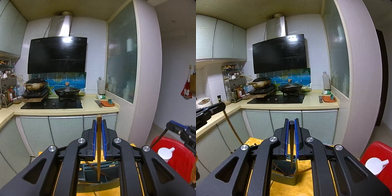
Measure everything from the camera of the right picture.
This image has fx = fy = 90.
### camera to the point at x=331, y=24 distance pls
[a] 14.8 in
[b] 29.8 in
b

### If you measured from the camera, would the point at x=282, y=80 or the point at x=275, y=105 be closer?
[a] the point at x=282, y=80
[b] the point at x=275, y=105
b

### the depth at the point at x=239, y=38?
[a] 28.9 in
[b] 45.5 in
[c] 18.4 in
b

